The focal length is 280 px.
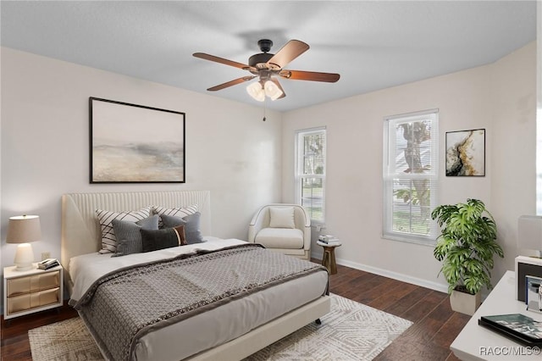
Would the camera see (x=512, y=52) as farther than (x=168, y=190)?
No

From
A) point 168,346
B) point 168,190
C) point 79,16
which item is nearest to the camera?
point 168,346

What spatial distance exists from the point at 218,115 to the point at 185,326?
136 inches

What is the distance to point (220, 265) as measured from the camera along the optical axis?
2645 mm

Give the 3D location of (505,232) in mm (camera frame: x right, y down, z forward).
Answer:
(2521, 561, 2982)

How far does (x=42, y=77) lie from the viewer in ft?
9.87

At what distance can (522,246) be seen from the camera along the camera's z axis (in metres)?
1.79

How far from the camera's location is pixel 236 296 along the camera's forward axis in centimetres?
202

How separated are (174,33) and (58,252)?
8.88 ft

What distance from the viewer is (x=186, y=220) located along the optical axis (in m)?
3.52

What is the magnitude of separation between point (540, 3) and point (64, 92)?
448cm

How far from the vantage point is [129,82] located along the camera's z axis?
362 centimetres

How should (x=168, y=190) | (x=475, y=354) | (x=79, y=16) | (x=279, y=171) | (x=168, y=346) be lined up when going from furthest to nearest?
(x=279, y=171) > (x=168, y=190) > (x=79, y=16) > (x=168, y=346) > (x=475, y=354)

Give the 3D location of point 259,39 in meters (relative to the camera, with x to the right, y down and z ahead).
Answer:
(-0.11, -1.31, 2.57)

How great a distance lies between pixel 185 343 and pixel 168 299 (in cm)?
34

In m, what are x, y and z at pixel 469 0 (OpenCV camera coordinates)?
(1.43, -1.30, 2.00)

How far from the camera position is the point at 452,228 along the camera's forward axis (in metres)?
2.95

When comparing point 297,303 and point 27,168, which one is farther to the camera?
point 27,168

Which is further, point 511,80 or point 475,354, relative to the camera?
point 511,80

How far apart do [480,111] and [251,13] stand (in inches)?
111

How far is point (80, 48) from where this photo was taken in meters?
2.82

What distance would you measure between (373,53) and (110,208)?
3475 millimetres

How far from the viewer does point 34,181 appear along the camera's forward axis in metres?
2.96
